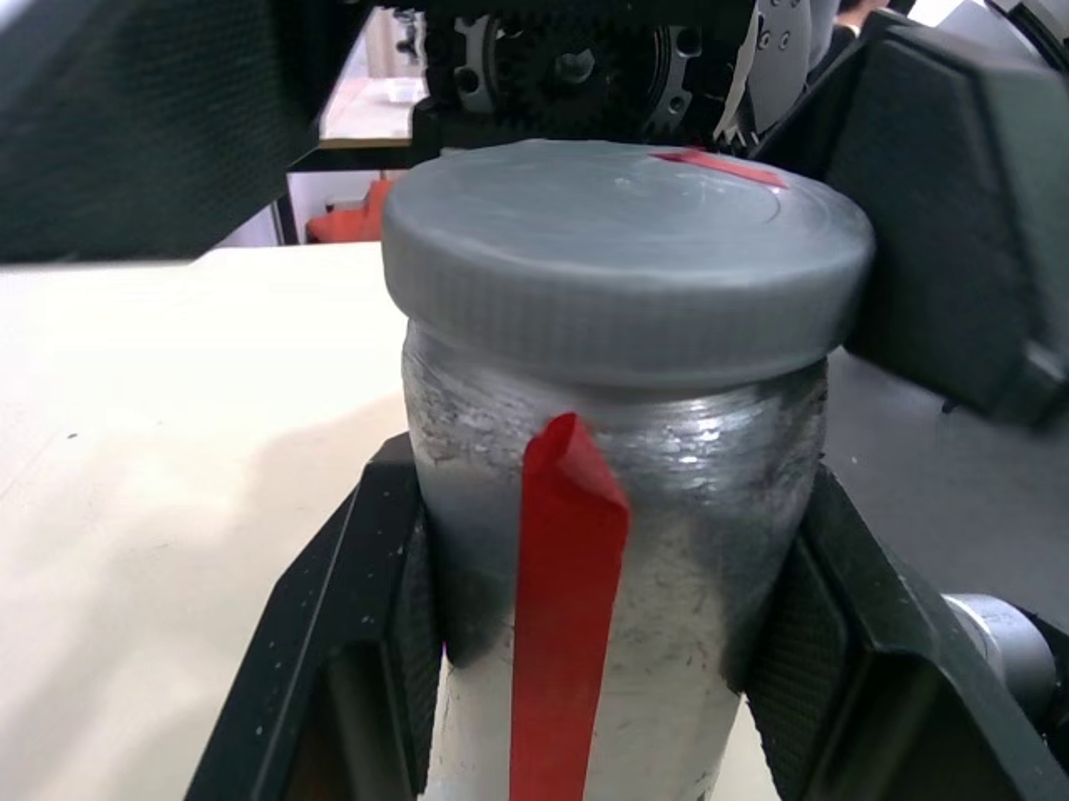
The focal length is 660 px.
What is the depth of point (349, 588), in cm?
6.2
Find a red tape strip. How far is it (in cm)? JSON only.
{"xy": [547, 593], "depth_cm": 6.3}
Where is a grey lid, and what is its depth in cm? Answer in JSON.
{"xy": [540, 262], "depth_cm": 5.3}
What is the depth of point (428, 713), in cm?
7.1
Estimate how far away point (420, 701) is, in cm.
6.8
